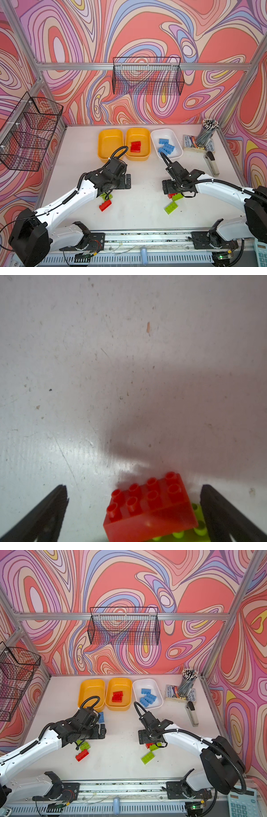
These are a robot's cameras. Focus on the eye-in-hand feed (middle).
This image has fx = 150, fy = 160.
In this image, is the lime green brick located at (199,530) less than 3cm from the tips of the fingers? Reply YES or NO.
Answer:
NO
Which gripper-frame move puts the fingers right at the tilted red brick located at (149,515)?
Answer:
1.3cm right; 2.0cm down; 0.1cm back
